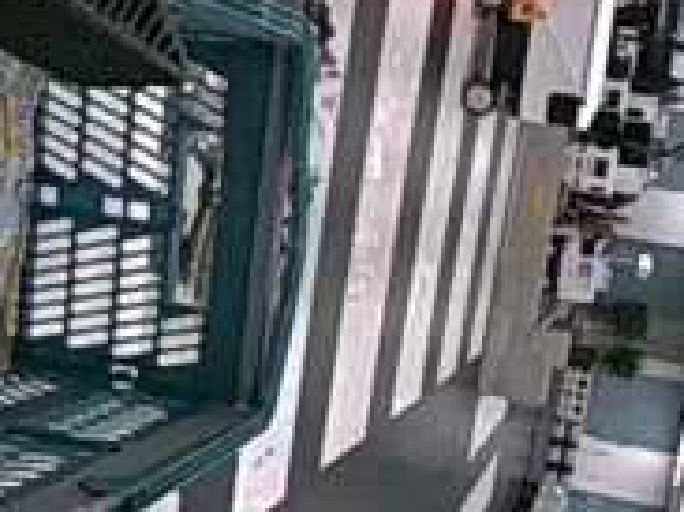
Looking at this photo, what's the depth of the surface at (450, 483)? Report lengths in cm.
608.2 centimetres
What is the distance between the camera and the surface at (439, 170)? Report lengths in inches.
164.2 inches
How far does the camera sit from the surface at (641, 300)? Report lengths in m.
13.796 metres
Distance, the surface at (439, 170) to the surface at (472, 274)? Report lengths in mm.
1482 millimetres
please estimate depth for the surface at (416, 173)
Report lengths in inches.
149.6 inches
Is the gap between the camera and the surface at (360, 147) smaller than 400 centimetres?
Yes
